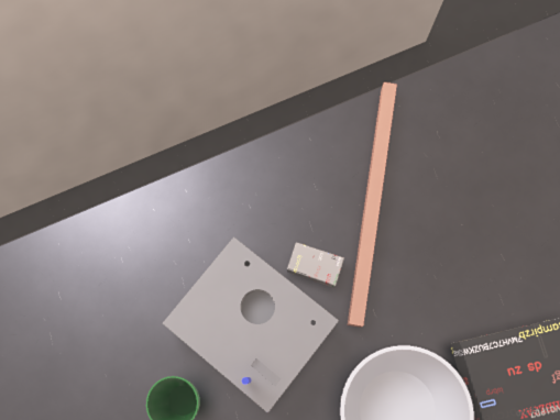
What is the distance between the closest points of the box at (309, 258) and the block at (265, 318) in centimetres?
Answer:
1.2 centimeters.
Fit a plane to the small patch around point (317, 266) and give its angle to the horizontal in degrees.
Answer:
0°.
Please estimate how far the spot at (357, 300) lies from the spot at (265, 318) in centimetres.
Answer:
10.0 centimeters.
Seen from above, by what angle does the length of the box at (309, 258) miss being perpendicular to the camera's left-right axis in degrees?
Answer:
70°.
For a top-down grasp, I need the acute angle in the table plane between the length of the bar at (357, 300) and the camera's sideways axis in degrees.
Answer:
80°.
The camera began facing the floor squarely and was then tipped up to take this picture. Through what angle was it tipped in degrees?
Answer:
13°.
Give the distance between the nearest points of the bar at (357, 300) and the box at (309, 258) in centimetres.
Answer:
1.5 centimeters.
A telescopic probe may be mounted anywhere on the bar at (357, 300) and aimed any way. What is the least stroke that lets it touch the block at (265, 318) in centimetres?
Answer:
1.3 centimeters.
